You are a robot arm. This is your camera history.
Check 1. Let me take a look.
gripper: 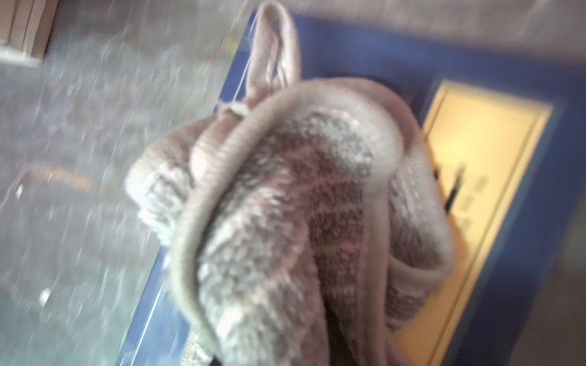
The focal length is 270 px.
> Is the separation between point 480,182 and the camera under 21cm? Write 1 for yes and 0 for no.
1
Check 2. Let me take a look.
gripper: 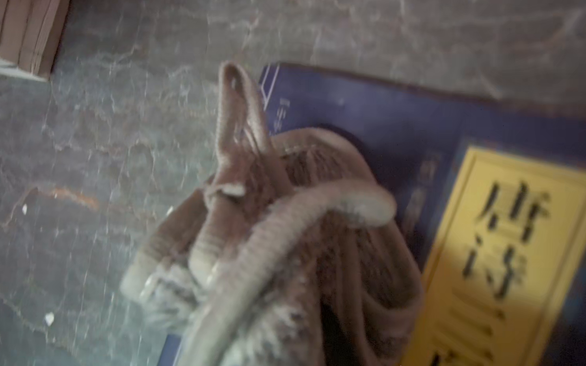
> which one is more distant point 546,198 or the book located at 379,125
the book located at 379,125
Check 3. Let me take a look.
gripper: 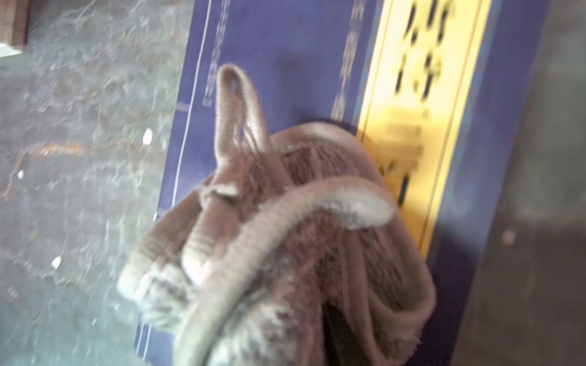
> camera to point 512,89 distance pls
7.5cm
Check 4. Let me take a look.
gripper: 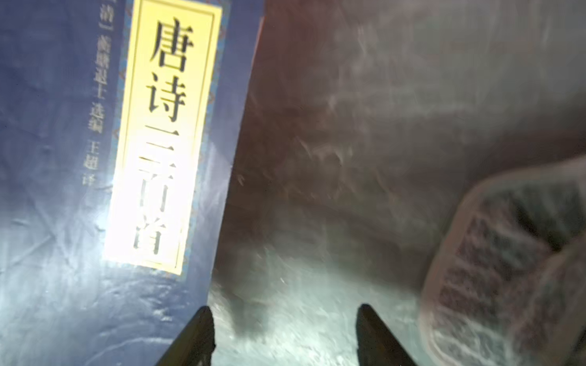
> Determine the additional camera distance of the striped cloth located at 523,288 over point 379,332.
5.7cm
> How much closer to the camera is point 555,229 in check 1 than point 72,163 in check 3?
9.7cm
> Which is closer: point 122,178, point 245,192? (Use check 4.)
point 122,178
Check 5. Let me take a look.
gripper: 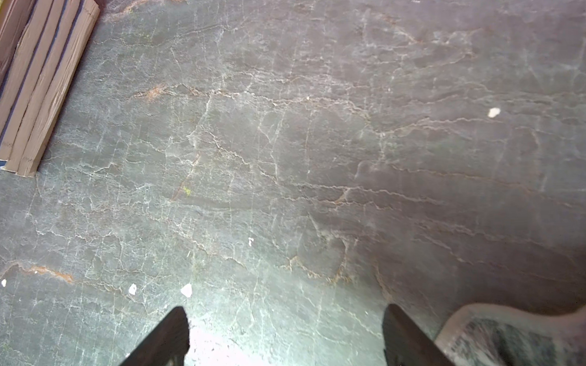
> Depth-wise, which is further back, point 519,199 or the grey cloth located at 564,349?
point 519,199
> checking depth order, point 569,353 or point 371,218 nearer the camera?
point 569,353
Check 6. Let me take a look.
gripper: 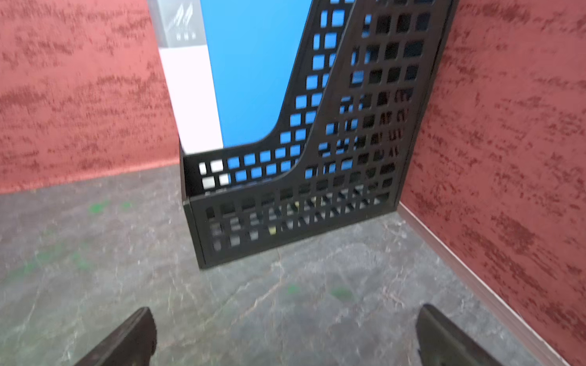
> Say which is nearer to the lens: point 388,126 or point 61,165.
point 388,126
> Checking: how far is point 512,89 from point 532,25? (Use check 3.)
1.7cm
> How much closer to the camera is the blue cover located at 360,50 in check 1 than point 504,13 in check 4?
4.7cm
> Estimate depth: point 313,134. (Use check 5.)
20.2cm
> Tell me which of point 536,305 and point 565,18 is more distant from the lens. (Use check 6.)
point 536,305
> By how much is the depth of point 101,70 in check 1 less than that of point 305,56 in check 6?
10.9cm
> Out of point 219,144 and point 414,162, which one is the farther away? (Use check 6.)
point 414,162
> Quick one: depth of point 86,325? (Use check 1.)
15.7cm
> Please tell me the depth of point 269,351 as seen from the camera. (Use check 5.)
17.8cm
